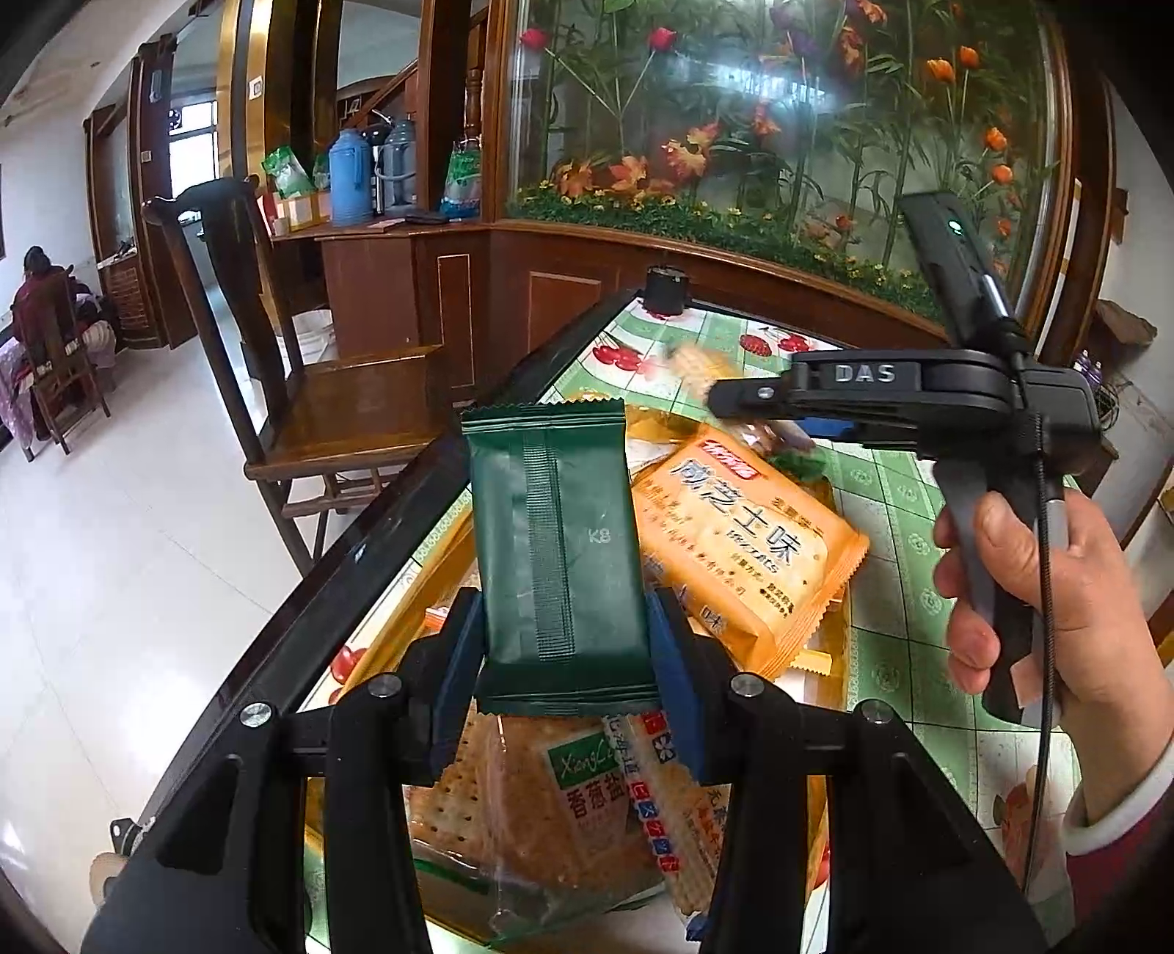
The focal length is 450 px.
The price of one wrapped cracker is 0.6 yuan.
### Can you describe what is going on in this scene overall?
In a tiled room with wooden furniture, a gripper holds up a packaged item above a table with a patterned cloth and a container of wrapped snacks. A hand on the right holds another black gripper device. Behind the table is a glass display of artificial-looking flowers and leaves, and a person sits far off on the left.

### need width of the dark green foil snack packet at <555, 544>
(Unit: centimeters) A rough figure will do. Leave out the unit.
4

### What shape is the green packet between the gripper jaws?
Rectangular

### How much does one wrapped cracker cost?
0.6 yuan

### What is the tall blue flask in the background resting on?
The blue flask is on top of a brown wooden counter.

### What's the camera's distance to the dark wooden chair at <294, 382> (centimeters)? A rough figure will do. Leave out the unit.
91

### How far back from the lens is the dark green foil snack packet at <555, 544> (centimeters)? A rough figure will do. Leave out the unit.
12

